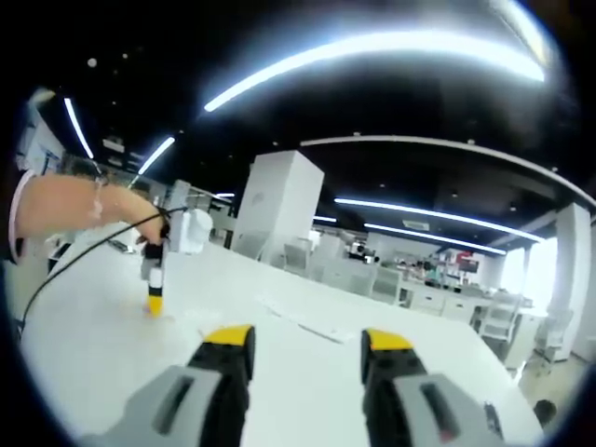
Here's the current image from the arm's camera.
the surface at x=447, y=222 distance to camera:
13.4 ft
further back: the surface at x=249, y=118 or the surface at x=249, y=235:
the surface at x=249, y=118
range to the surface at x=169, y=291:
1.3 ft
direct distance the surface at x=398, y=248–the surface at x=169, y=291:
17.1 ft
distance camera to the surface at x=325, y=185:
15.8 ft
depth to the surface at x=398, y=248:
15.8 ft
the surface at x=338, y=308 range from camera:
2.2 ft
